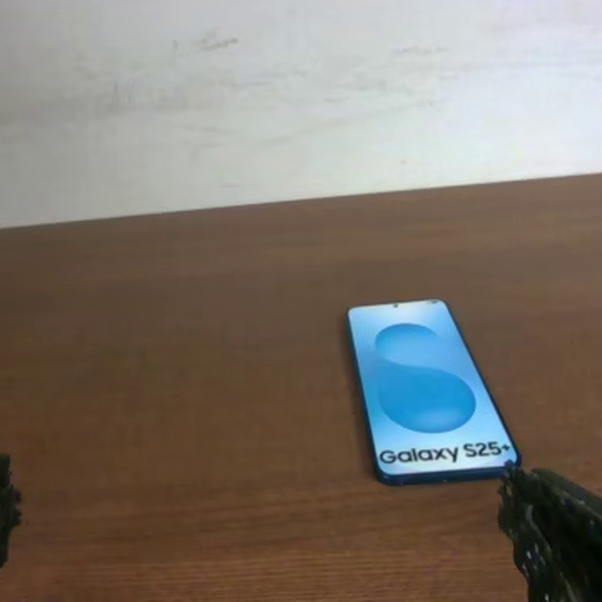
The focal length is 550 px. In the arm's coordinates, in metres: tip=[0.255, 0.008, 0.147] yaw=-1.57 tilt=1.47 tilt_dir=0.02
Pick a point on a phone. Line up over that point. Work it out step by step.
Phone: pixel (438, 428)
Where the gripper would land: below the picture
Offset right in the picture ≈ 0.077 m
Offset up in the picture ≈ 0.157 m
Picture right, in the arm's axes = (cos(yaw), sin(yaw)) = (cos(-1.57), sin(-1.57)) = (0.001, -1.000)
Picture up, in the arm's axes = (-sin(yaw), cos(yaw)) = (1.000, 0.001)
Move = offset right × picture right + offset up × picture up = 0.077 × (0.001, -1.000) + 0.157 × (1.000, 0.001) = (0.157, -0.077) m
Goal = tip + move = (0.255, 0.008) + (0.157, -0.077) = (0.412, -0.069) m
Distance to move = √(0.157² + (-0.077)²) = 0.175 m
Lined up already (within 0.02 m)? 0.175 ≥ 0.02, so no
